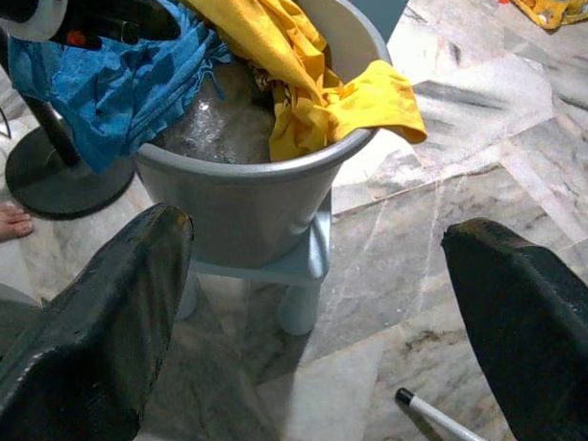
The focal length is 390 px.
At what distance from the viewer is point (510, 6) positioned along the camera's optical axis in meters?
1.631

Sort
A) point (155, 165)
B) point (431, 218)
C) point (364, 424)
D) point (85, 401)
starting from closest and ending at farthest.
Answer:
point (85, 401), point (155, 165), point (364, 424), point (431, 218)

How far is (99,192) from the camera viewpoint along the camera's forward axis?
0.951 m

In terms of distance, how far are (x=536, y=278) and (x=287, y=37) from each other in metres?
0.453

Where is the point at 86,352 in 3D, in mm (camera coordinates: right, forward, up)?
(-30, 56, -19)

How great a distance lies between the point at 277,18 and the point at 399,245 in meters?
0.706

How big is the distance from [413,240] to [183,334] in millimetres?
617

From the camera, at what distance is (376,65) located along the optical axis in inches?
16.72

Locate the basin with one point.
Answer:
(242, 197)

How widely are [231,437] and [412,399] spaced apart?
37.8cm

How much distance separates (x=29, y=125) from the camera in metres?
1.049

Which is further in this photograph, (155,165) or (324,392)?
(324,392)

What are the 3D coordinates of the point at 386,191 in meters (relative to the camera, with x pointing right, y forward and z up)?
(0.260, 1.089, 0.081)

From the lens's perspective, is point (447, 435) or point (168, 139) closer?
point (168, 139)

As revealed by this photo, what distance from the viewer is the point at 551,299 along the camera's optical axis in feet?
0.210

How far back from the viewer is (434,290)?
3.166ft

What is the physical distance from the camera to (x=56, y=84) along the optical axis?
320 millimetres

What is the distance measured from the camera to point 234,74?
1.413ft
